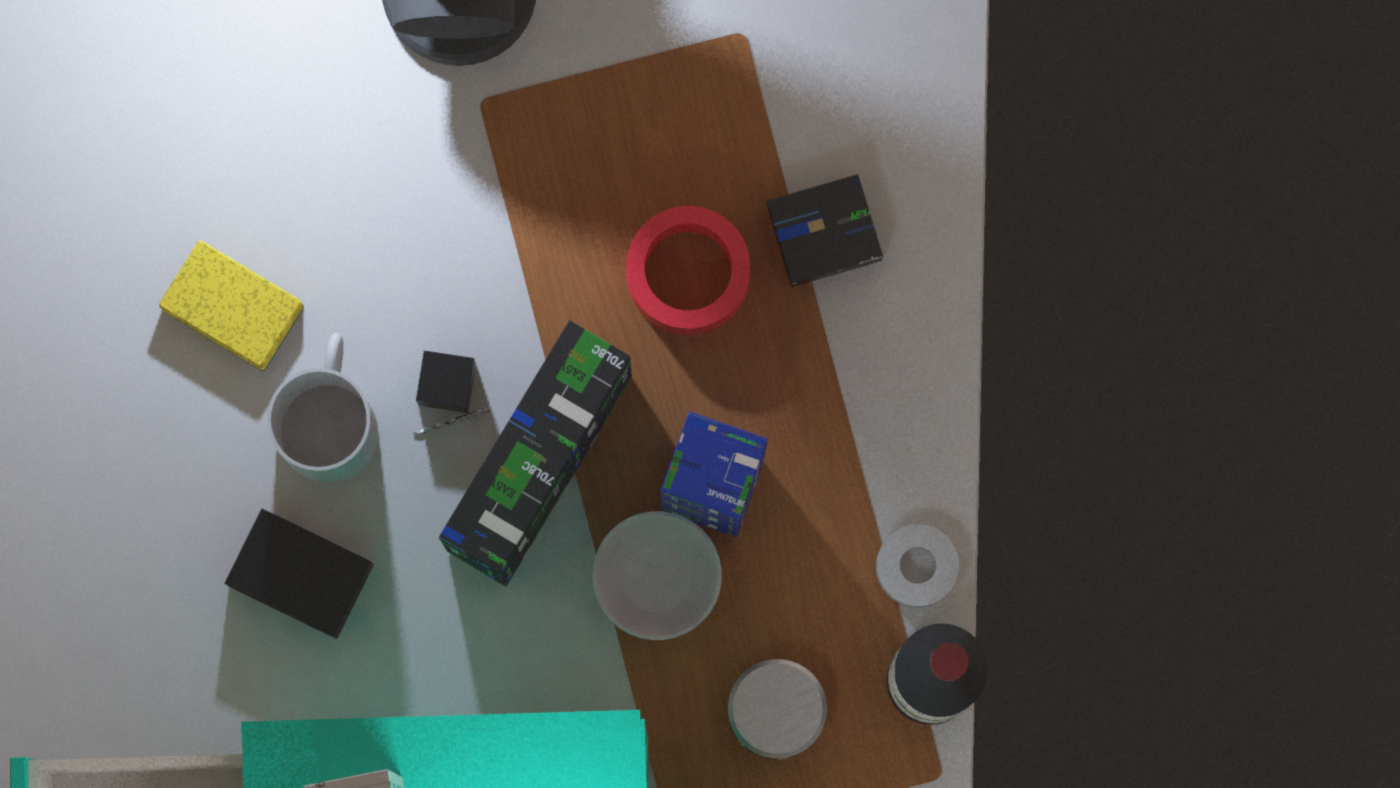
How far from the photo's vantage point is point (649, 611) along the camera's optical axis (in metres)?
4.107

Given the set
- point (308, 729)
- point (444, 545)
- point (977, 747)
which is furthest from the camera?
point (977, 747)

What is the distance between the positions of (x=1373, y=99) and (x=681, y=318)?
1.064 m

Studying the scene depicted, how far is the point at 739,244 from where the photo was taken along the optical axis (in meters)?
4.099

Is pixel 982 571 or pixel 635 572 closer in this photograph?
pixel 635 572

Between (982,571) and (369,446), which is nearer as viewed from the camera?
(369,446)

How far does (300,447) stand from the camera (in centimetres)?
412.4

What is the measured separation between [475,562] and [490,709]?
163 millimetres

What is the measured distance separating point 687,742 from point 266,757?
507 mm

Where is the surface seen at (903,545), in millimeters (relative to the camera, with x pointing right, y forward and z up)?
(176, 4100, -131)

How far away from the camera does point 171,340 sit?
4.138m

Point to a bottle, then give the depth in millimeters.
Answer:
(937, 674), 3806 millimeters

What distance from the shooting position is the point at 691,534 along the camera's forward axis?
409.4cm

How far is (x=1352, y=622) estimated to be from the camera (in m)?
4.794

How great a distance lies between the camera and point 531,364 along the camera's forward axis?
413.7cm

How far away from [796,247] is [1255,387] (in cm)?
85.8

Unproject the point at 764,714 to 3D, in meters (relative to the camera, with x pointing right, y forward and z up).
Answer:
(0.055, 4.067, -0.275)

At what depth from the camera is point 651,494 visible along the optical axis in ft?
13.527
